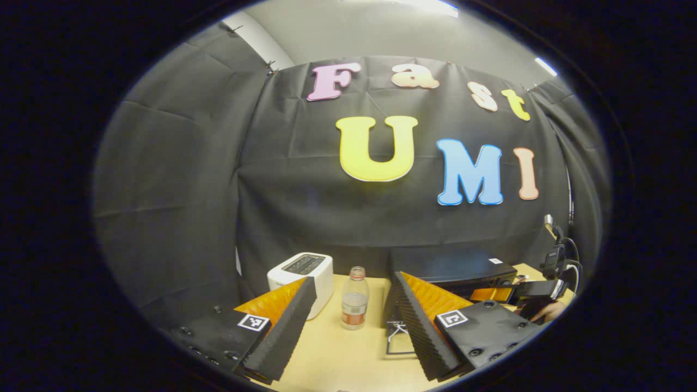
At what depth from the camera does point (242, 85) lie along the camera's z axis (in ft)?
2.19

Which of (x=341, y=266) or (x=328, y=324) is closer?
(x=328, y=324)

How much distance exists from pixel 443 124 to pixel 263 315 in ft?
2.95

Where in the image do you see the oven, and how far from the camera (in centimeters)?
(452,265), 38.5 centimeters

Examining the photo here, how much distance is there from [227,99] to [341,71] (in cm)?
68.1

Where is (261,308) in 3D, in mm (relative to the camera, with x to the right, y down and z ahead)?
(-55, 78, 80)

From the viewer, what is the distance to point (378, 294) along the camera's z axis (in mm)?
555

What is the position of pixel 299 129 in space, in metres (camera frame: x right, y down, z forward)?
(-0.241, -0.395, 0.762)

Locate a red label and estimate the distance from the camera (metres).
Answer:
[354, 319], 0.352 metres

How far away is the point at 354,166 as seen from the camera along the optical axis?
0.71m

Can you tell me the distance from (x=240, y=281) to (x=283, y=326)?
95.5 centimetres

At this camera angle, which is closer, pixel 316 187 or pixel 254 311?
pixel 254 311

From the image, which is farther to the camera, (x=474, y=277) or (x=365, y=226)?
(x=365, y=226)

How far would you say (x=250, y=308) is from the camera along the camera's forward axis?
7.7 cm

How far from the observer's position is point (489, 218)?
0.61 metres

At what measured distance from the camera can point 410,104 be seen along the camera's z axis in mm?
682

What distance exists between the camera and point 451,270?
35.8 cm

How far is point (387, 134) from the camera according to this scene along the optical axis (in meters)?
0.71

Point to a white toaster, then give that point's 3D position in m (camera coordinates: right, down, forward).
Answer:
(300,269), at (-0.135, 0.222, 0.444)

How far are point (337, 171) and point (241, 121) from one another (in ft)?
2.03
